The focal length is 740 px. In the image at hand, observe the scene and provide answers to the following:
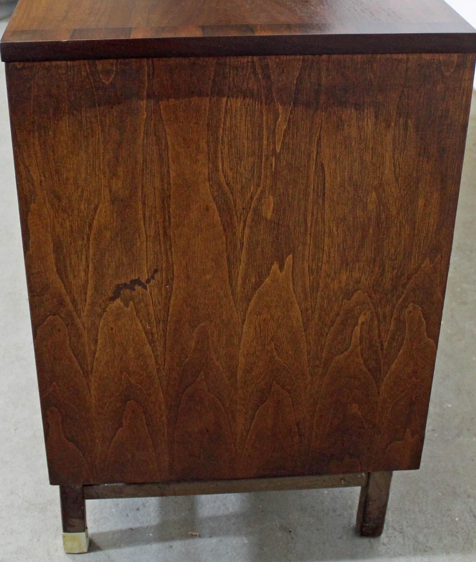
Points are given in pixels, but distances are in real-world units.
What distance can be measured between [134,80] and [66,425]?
493 mm

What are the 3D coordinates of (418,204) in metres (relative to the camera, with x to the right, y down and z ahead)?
(0.22, -0.09, 0.91)

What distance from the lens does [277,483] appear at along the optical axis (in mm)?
1128

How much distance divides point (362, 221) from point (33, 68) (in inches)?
16.7

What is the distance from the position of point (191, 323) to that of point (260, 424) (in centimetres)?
20

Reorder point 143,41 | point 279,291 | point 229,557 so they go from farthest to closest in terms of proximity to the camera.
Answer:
point 229,557 → point 279,291 → point 143,41

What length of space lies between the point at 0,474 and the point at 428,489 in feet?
2.53

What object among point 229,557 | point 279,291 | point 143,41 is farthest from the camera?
point 229,557

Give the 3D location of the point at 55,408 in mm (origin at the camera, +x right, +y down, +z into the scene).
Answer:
(-252, 176, 1017)

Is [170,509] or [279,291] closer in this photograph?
[279,291]

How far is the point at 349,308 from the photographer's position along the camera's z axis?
0.98 meters

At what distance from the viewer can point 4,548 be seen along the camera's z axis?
1.19 m

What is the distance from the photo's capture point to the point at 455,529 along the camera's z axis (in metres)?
1.24

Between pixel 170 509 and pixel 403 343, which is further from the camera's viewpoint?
pixel 170 509

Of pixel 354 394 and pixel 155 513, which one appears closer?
pixel 354 394

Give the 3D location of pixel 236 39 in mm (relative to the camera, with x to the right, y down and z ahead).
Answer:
(-1, -263, 805)

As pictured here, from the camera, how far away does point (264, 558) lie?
118 centimetres

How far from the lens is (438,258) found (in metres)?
0.95

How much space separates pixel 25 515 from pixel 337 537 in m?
0.53

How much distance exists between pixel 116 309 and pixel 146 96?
0.28 m

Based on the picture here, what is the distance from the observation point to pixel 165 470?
1.09m

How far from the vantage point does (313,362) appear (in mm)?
1016

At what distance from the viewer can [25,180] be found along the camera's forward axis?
33.8 inches
